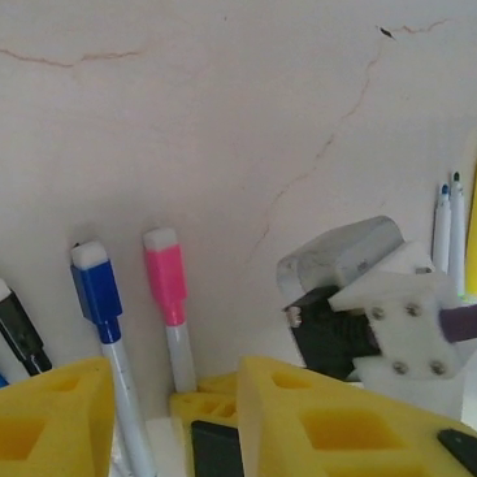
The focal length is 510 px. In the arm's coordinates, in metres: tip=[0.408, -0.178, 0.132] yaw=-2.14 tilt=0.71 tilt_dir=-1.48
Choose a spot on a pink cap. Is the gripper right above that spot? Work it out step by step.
Pink cap: pixel (164, 264)
Going straight down, the gripper lands at: (9, 285)
Gap right in the image: about 0.063 m
Gap up in the image: about 0.001 m
Image right, in the arm's axes = (cos(yaw), sin(yaw)) = (cos(-2.14), sin(-2.14)) = (-0.539, -0.842)
Image up, in the arm's axes = (-sin(yaw), cos(yaw)) = (0.842, -0.539)
Move = gap right * image right + gap up * image up = 0.063 * (-0.539, -0.842) + 0.001 * (0.842, -0.539) = (-0.033, -0.054) m
Target = tip + move = (0.408, -0.178) + (-0.033, -0.054) = (0.375, -0.232) m
Length of the move = sqrt((-0.033)^2 + (-0.054)^2) = 0.063 m
Lined up (within 0.02 m)? 0.063 >= 0.02, so no
